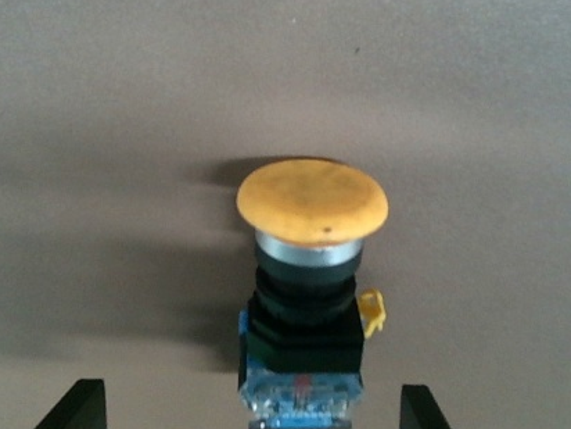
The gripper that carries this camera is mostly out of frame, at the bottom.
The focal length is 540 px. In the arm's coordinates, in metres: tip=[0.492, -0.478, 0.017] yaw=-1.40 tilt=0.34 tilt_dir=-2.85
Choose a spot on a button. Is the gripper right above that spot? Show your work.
Button: at (308, 292)
Where the gripper would land: (253, 417)
Offset right in the picture: about 0.017 m
Offset up in the picture: about 0.047 m
Picture right, in the arm's axes = (cos(yaw), sin(yaw)) = (cos(-1.40), sin(-1.40)) = (0.170, -0.985)
Picture up, in the arm's axes = (-sin(yaw), cos(yaw)) = (0.985, 0.170)
Move = offset right * picture right + offset up * picture up = 0.017 * (0.170, -0.985) + 0.047 * (0.985, 0.170) = (0.049, -0.009) m
Goal = tip + move = (0.492, -0.478) + (0.049, -0.009) = (0.541, -0.487) m
Length of the move = sqrt(0.049^2 + (-0.009)^2) = 0.050 m
Lined up (within 0.02 m)? 0.050 >= 0.02, so no
